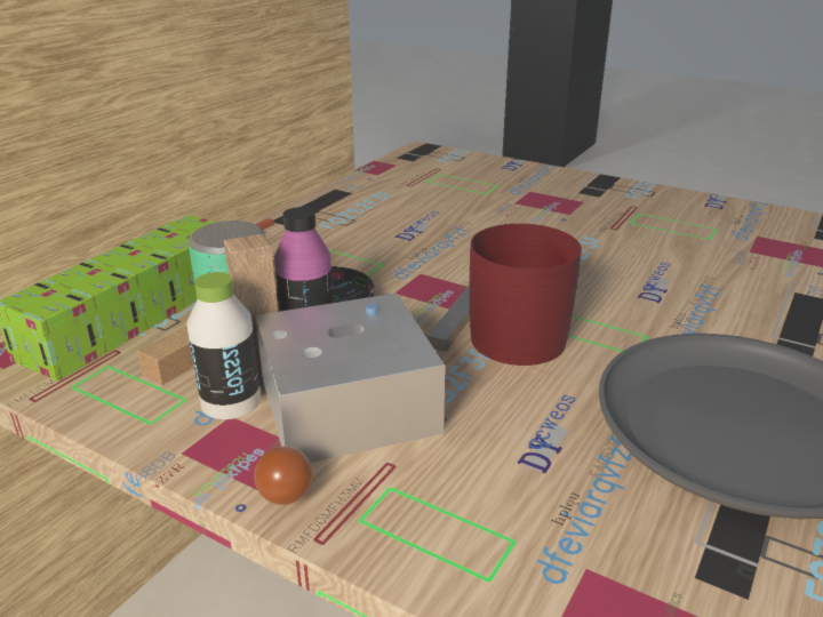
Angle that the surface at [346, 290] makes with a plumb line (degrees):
90
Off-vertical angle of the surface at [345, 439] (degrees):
0
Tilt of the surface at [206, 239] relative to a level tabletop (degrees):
0
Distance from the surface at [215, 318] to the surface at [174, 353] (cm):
11
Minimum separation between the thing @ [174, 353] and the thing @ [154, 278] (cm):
6
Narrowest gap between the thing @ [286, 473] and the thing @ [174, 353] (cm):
18
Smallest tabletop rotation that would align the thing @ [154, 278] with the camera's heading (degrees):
30
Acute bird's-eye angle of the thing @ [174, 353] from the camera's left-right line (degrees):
55
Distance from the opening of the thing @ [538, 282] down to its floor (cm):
10
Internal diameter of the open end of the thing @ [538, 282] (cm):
10
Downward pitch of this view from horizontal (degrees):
29
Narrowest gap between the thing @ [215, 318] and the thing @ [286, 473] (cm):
9
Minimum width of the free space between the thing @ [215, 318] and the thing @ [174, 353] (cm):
4
